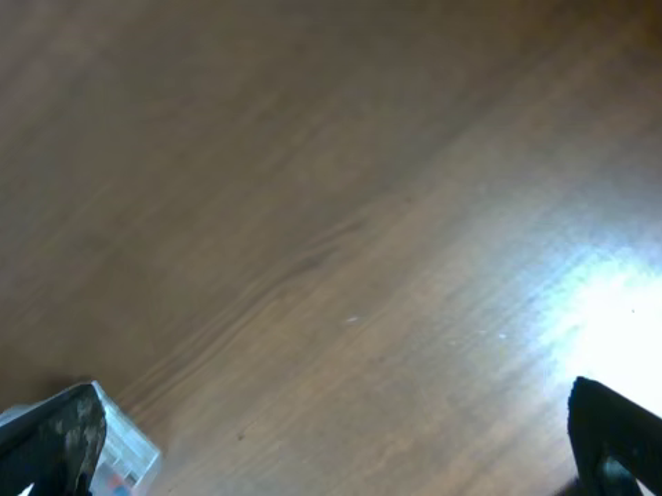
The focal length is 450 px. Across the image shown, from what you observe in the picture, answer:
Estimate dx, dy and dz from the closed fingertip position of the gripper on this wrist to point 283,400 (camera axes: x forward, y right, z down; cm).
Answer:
(32.0, -4.2, 10.7)

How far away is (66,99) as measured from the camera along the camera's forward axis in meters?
0.40

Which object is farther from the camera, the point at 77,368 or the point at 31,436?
the point at 77,368

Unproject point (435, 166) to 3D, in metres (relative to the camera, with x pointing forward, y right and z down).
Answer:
(0.397, 0.092, -0.072)

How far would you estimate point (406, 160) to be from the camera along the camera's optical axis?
397 millimetres

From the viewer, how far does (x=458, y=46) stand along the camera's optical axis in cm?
38.8

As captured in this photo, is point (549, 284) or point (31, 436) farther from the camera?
point (549, 284)

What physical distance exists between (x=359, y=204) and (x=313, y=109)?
0.09 metres

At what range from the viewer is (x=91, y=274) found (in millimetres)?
406

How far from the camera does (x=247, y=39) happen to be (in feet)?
1.28

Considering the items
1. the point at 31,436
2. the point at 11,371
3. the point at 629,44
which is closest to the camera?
the point at 31,436

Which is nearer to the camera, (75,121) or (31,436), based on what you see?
(31,436)

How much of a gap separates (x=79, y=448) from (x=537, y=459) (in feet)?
1.45

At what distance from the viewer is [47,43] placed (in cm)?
39.1

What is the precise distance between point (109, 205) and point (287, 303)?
0.608ft

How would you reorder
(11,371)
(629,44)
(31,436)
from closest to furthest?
(31,436) < (629,44) < (11,371)

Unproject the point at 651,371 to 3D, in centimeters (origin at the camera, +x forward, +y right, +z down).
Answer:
(40.9, 29.0, 11.2)

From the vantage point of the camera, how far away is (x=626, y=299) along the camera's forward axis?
405 mm

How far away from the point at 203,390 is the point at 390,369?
0.17 metres

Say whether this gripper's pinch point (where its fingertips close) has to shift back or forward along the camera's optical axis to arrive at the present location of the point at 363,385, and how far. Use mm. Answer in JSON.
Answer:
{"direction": "forward", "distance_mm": 318}

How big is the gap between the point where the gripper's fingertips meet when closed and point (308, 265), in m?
0.31

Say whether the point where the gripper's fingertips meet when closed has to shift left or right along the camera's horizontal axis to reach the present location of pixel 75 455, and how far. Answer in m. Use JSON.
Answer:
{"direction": "left", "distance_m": 0.042}

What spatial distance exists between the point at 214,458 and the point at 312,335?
152mm

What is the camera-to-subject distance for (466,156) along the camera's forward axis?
39.6 cm

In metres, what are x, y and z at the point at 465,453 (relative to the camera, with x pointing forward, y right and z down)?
(0.417, 0.124, 0.191)

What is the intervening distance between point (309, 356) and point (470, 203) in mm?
200

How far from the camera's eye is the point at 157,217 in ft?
1.32
